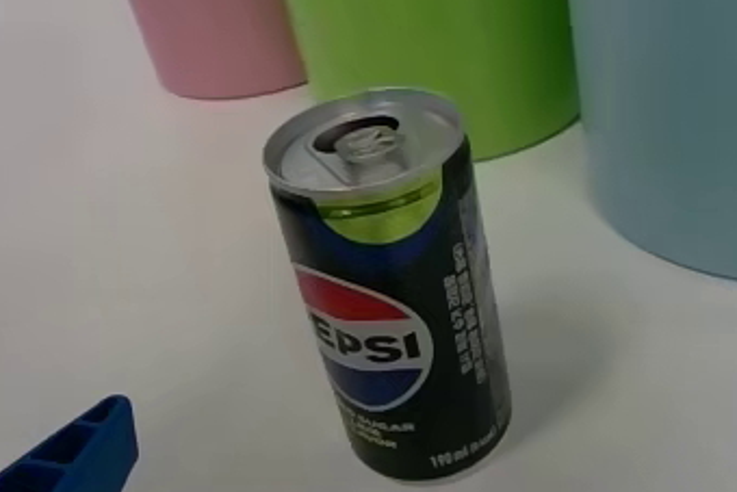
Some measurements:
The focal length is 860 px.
> Estimate how far from the lens the can is.
The depth is 8.2 inches.
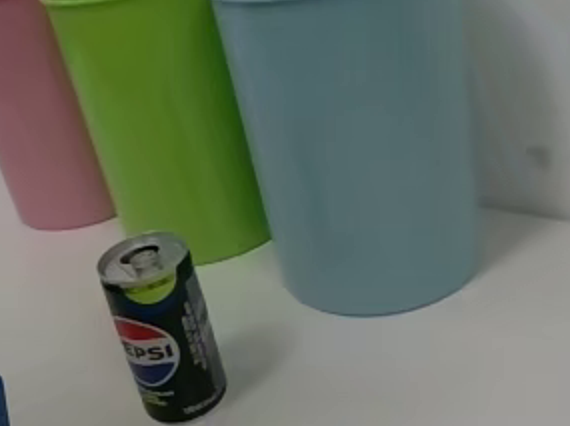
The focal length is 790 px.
> Estimate how far from the lens the can is.
The depth is 17.1 inches.
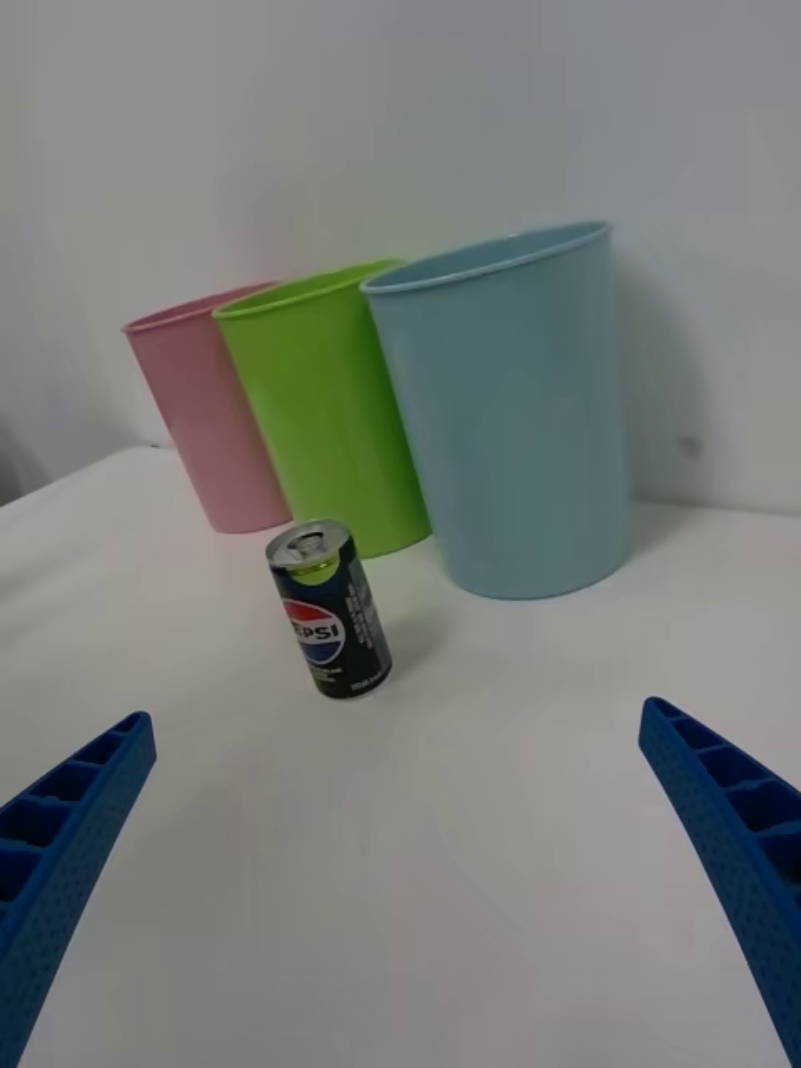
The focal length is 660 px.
> Estimate how far from the lens the blue bin is.
The depth is 15.9 inches.
